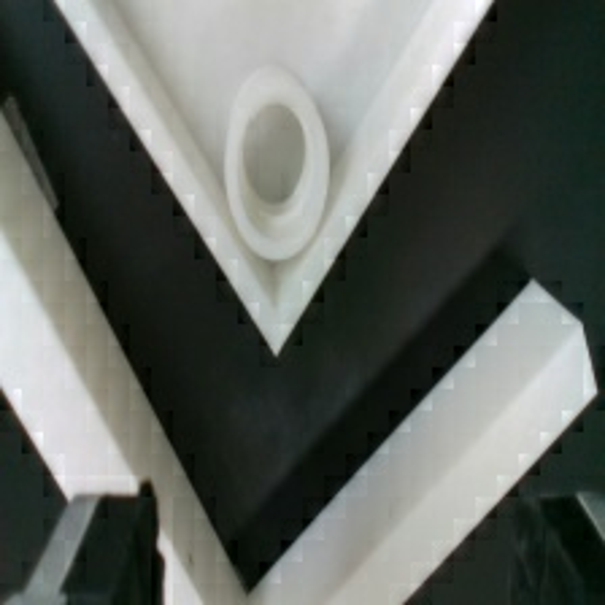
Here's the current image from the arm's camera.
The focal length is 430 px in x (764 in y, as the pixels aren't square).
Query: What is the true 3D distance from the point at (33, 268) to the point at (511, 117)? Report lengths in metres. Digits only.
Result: 0.177
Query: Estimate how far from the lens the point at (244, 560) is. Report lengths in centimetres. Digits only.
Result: 19.2
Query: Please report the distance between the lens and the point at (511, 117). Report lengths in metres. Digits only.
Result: 0.172
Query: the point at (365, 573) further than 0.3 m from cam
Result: No
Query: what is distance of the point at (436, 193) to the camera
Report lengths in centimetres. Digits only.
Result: 17.3
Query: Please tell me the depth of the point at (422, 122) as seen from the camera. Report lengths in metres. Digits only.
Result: 0.167
